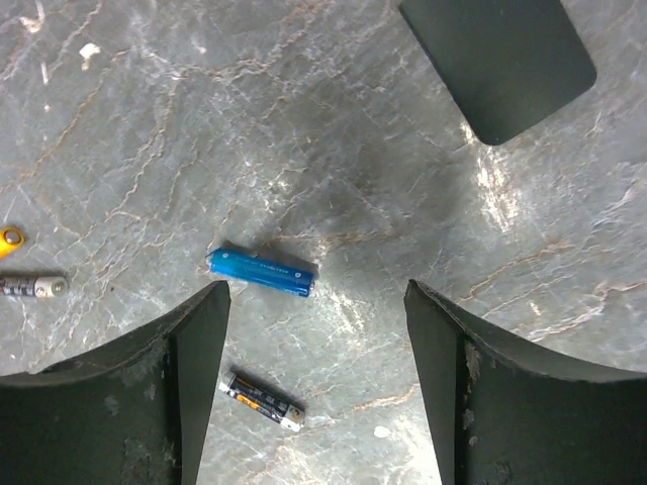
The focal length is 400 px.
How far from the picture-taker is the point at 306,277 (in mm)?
161

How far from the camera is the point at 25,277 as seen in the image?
7.39 inches

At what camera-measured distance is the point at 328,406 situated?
18.5 cm

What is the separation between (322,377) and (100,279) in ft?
0.37

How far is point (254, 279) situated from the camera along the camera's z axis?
0.16 meters

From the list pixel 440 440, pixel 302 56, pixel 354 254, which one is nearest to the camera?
pixel 440 440

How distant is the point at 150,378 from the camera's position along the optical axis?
8.3 centimetres

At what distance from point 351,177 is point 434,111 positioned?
1.45 inches

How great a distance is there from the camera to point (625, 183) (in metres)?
0.13

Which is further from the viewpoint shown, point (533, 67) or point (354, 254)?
point (354, 254)

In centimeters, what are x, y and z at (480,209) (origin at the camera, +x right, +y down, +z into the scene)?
(5.8, -1.2, 14.4)

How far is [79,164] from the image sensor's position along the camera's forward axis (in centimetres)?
16.8

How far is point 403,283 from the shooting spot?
15.9cm

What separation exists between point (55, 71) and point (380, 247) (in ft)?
0.48

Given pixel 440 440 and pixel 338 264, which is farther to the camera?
pixel 338 264

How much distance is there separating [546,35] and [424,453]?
0.575 feet

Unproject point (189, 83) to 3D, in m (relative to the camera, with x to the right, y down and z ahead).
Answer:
(-0.050, -0.060, 0.148)

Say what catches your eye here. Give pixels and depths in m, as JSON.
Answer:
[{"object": "blue battery", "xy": [261, 272], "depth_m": 0.161}, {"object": "dark battery", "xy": [261, 397], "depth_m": 0.181}]
